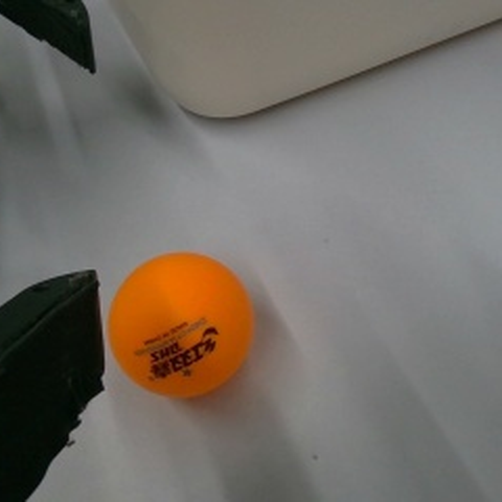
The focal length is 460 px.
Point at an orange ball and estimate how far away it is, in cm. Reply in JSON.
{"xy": [180, 316], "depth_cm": 11.1}
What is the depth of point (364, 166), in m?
0.186
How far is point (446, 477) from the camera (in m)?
0.121
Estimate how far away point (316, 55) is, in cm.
18.7
